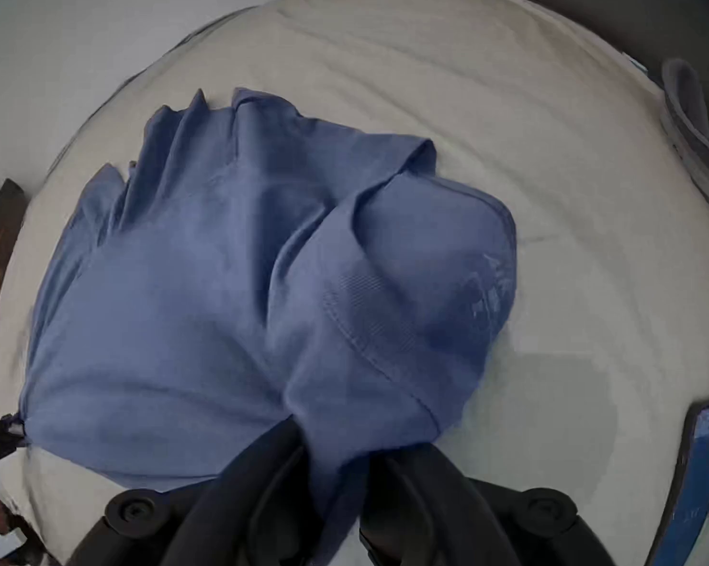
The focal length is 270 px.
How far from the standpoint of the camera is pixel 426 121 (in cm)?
16.8

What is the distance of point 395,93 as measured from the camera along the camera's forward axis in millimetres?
186

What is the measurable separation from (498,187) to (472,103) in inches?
3.38

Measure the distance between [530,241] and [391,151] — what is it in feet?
0.315

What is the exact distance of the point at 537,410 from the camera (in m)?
0.102

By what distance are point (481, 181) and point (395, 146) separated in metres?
0.056

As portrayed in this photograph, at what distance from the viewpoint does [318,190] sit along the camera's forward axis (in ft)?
0.515

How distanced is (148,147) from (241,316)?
9.06 inches

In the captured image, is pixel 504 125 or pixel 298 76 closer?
pixel 504 125

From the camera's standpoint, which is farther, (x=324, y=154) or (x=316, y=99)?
(x=316, y=99)

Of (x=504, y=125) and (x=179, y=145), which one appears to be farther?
(x=179, y=145)

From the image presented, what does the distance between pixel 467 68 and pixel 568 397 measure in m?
0.267

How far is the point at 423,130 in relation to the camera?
16.5 centimetres

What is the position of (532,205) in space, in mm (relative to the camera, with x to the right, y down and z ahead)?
(103, -45, 133)

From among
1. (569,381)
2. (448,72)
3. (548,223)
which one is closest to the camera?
(569,381)

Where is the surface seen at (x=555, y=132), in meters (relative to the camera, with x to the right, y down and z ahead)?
(0.150, -0.112, 0.147)

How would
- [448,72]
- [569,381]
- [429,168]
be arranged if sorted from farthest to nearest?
1. [448,72]
2. [429,168]
3. [569,381]

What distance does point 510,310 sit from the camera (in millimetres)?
119

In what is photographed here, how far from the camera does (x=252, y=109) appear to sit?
18.9 cm

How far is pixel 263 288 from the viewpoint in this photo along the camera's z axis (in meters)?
0.145

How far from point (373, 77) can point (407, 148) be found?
116 mm

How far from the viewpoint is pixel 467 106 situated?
16.7 cm

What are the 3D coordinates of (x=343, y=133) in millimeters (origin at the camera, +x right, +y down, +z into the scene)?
(-6, -105, 173)
